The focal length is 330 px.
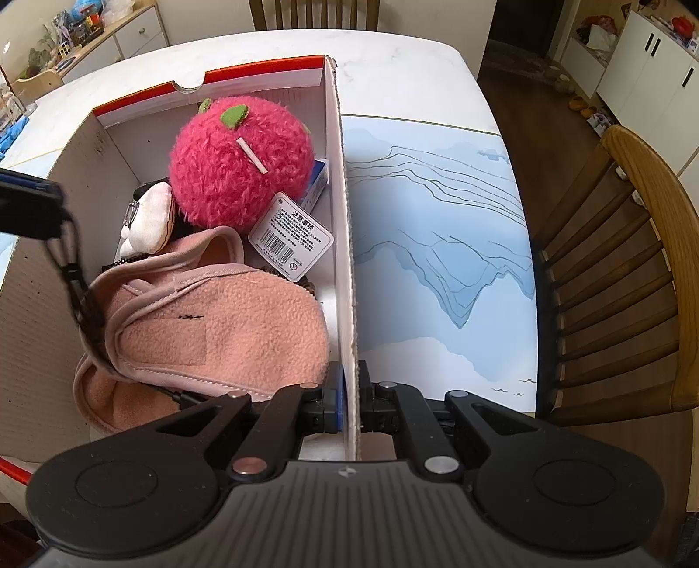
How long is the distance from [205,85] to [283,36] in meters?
0.346

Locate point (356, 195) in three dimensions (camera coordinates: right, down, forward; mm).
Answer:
(4, -74, 243)

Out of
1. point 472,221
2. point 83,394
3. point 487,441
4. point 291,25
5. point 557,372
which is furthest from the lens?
point 291,25

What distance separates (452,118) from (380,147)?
0.099 metres

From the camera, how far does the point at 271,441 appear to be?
0.065 m

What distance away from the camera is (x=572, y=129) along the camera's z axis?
1.393 m

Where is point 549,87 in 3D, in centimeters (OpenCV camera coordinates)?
(135.7, -139.8, 159.1)

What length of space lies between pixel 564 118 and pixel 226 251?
2.112 m

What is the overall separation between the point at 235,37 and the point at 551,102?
198.0 centimetres

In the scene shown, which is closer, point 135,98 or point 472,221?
point 135,98

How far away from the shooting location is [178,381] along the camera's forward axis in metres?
0.147

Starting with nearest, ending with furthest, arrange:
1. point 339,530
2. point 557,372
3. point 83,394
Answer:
point 339,530 < point 83,394 < point 557,372

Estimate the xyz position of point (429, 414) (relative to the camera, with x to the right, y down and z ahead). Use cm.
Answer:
(2.0, 3.1, 7.6)

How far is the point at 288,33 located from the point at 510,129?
4.383 ft

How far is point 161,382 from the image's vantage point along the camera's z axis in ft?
0.484

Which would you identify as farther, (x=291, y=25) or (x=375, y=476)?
(x=291, y=25)

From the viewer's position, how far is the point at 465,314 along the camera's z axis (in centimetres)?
20.4

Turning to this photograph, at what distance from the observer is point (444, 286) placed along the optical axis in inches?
8.34

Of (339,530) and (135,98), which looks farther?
(135,98)

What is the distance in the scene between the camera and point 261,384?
5.79 inches

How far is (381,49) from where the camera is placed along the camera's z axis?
0.368m

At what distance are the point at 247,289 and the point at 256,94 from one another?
14.3cm

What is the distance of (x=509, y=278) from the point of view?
215 mm
